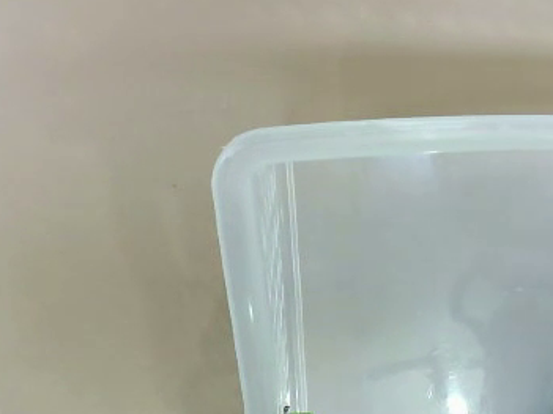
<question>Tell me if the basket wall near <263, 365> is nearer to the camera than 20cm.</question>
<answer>yes</answer>
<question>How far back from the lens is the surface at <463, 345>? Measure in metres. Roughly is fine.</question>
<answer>Somewhere near 0.21m.</answer>
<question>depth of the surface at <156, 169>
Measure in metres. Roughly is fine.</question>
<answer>Somewhere near 0.20m.</answer>
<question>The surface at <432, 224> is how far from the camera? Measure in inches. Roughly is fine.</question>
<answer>8in, roughly.</answer>
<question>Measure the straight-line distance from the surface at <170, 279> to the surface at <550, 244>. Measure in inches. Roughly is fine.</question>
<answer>Approximately 6in.</answer>
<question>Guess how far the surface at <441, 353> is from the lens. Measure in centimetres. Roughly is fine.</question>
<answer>Somewhere near 21cm.</answer>
